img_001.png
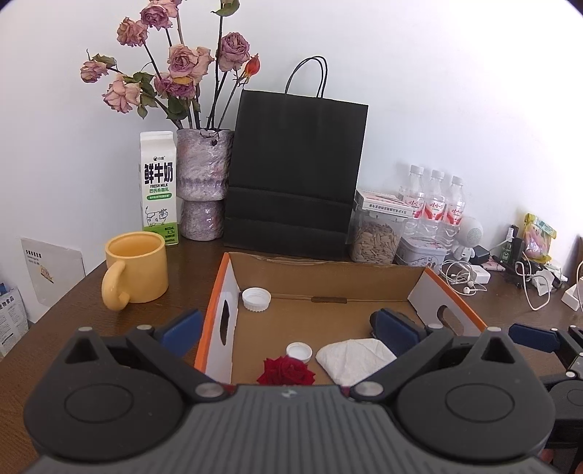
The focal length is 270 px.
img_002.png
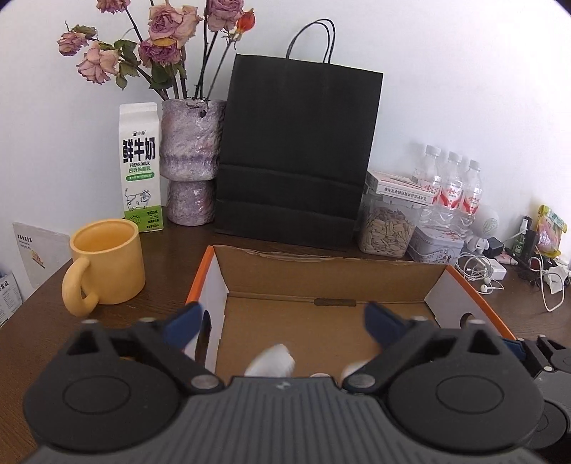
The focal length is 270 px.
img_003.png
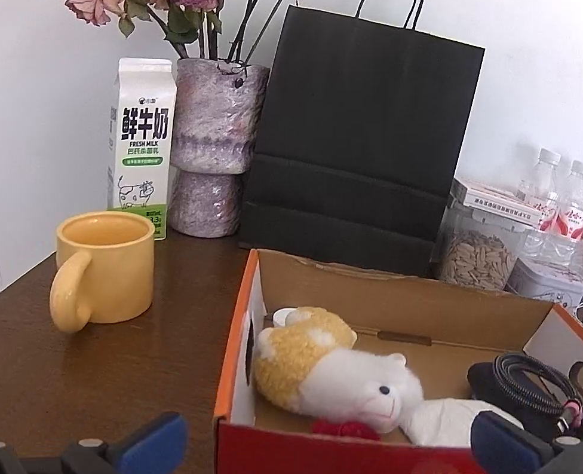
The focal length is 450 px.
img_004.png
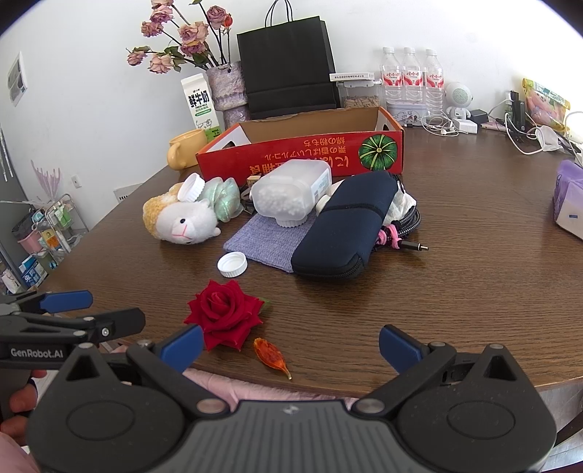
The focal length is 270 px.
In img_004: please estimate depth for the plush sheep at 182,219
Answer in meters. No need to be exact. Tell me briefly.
Somewhere near 0.29 m.
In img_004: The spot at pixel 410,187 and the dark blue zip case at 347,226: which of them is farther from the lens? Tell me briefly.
The spot at pixel 410,187 is deeper.
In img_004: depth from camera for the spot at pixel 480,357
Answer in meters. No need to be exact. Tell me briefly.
About 0.07 m.
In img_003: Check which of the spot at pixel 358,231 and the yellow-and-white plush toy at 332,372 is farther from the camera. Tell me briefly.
The spot at pixel 358,231 is farther.
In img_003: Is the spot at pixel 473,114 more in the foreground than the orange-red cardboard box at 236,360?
nope
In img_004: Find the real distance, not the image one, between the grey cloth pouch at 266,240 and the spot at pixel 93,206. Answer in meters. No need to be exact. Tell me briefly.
My estimate is 1.66 m.
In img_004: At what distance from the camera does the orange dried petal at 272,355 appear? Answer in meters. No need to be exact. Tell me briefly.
0.18 m from the camera.
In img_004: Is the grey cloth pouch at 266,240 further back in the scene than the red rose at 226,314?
yep
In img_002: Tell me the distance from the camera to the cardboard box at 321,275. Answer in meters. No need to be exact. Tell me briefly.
Estimated at 0.32 m.
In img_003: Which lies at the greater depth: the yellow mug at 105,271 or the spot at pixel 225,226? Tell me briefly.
I think the spot at pixel 225,226.
